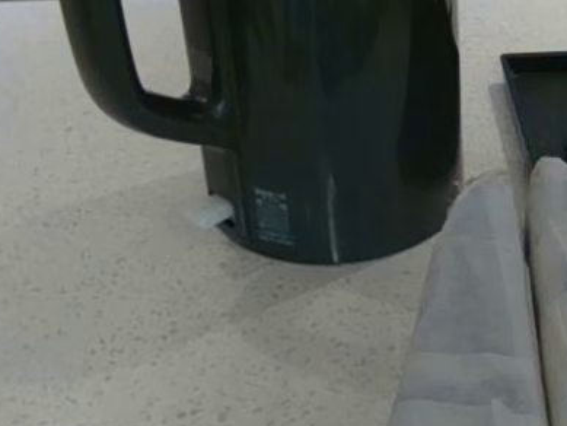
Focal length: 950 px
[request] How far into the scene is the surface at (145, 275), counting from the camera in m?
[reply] 0.492 m
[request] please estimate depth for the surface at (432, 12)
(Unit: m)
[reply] 0.435 m
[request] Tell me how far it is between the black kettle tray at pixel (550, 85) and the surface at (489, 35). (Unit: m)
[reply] 0.098 m
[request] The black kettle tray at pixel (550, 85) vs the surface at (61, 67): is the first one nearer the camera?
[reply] yes
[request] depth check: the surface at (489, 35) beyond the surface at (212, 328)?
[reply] yes
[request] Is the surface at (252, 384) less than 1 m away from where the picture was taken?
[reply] yes
